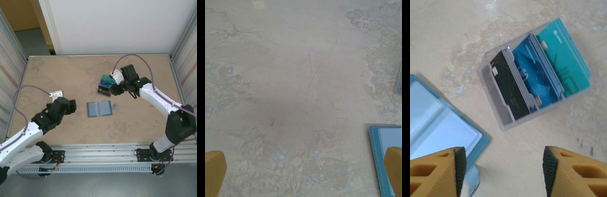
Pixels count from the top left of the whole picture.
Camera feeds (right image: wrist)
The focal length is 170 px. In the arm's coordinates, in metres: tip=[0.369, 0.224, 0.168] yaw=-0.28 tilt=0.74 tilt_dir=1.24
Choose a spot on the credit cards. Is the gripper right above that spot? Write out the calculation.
Credit cards: at (532, 71)
Spot straight below the gripper: (500, 145)
Offset right in the picture ≈ 0.040 m
Offset up in the picture ≈ 0.094 m
Picture right, in the arm's axes = (cos(yaw), sin(yaw)) = (cos(-0.28), sin(-0.28)) = (0.961, -0.276)
Picture up, in the arm's axes = (-sin(yaw), cos(yaw)) = (0.276, 0.961)
Move = offset right * picture right + offset up * picture up = 0.040 * (0.961, -0.276) + 0.094 * (0.276, 0.961) = (0.064, 0.079) m
Target = tip + move = (0.369, 0.224) + (0.064, 0.079) = (0.433, 0.303) m
Distance to move = sqrt(0.064^2 + 0.079^2) = 0.102 m
Lined up (within 0.02 m)? 0.102 >= 0.02, so no
